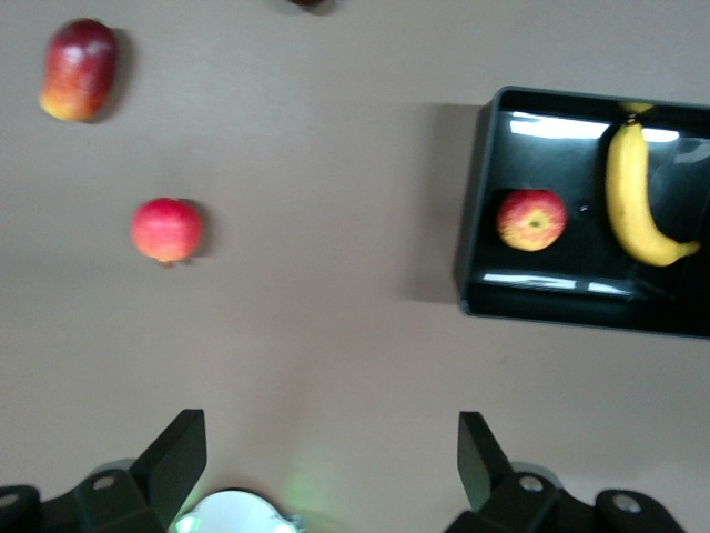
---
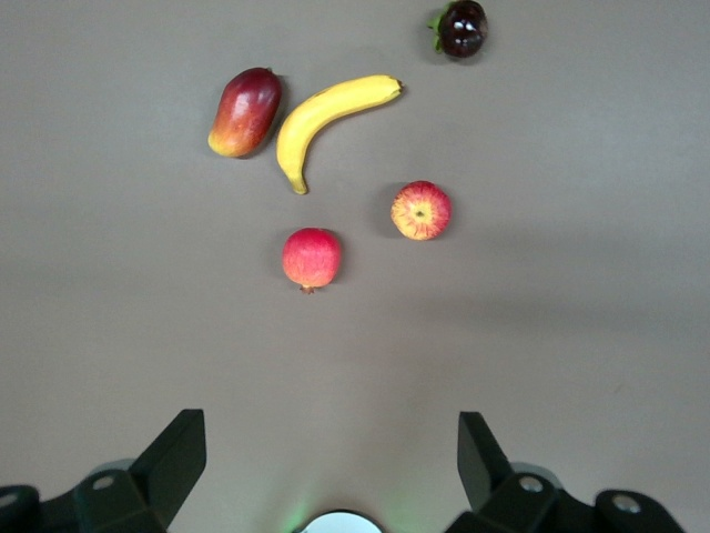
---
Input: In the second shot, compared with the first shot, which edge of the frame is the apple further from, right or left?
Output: right
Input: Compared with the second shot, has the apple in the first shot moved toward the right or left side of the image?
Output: right
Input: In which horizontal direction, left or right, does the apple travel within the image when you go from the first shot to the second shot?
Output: left
